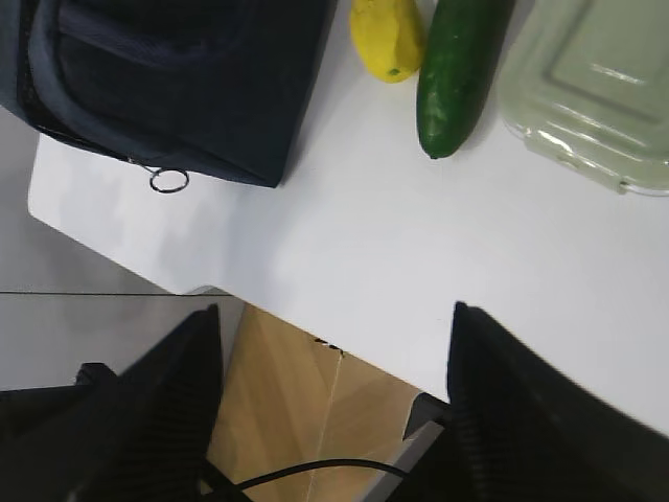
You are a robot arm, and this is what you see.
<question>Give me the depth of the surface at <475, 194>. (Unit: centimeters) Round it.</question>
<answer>approximately 31 centimeters</answer>
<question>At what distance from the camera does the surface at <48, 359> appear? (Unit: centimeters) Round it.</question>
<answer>approximately 119 centimeters</answer>
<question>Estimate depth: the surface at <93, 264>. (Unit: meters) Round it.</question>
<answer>approximately 1.17 meters</answer>
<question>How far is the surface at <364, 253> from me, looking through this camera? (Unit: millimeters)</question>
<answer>approximately 354 millimeters</answer>
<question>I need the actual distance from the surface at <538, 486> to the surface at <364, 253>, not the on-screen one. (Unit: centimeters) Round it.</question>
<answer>approximately 28 centimeters</answer>
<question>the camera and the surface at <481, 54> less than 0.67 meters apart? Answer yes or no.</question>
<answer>yes</answer>
